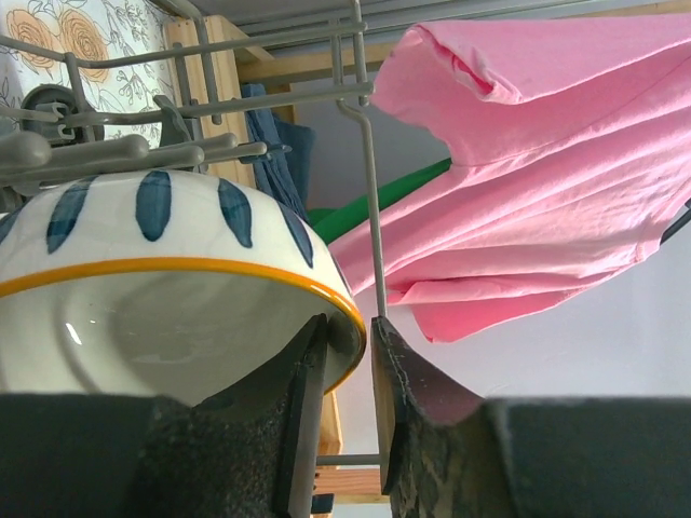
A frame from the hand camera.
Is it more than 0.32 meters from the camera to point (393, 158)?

Yes

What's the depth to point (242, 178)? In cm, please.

35.7 centimeters

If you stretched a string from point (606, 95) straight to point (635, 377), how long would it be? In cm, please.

47.5 centimeters

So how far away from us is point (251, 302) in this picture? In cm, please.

15.2 centimeters

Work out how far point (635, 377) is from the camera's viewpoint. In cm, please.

59.6 centimeters

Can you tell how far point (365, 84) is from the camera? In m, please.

0.171 meters

